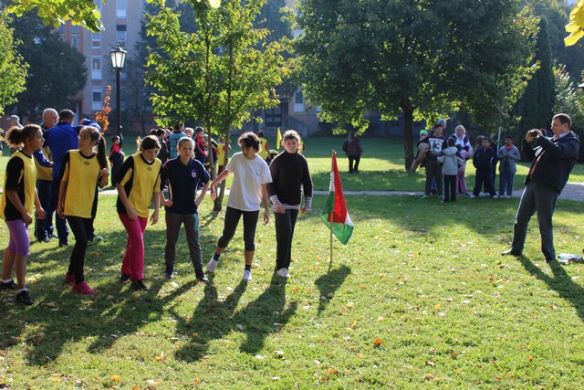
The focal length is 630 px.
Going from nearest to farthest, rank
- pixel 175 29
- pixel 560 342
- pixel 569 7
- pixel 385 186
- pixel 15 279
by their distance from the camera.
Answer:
pixel 560 342, pixel 15 279, pixel 175 29, pixel 385 186, pixel 569 7

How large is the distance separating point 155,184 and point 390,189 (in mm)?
13274

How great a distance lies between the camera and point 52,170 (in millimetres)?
9523

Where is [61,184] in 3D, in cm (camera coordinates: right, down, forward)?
(-253, -12, 698)

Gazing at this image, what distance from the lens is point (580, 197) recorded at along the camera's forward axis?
1803 cm

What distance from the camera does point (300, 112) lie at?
215 ft

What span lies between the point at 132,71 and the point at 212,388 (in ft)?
201

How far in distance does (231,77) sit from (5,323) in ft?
27.6

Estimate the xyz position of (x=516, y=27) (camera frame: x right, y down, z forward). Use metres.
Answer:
(9.42, -7.02, 26.69)

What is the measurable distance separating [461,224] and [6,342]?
30.4ft

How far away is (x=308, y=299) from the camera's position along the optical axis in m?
7.28

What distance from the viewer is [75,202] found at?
690cm

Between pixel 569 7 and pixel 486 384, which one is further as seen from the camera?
pixel 569 7

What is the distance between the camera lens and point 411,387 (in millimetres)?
4809

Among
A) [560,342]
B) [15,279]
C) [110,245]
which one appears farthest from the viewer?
[110,245]

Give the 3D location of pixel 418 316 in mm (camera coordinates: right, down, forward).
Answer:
(1320, 1267, 6625)

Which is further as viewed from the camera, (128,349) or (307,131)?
(307,131)

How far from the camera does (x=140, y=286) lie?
734 centimetres

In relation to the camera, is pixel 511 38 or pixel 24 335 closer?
pixel 24 335

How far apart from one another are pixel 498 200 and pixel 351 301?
35.3 ft

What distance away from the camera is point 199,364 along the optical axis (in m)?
5.20

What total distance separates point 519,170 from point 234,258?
72.2ft

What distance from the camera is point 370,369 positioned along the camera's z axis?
5176 mm
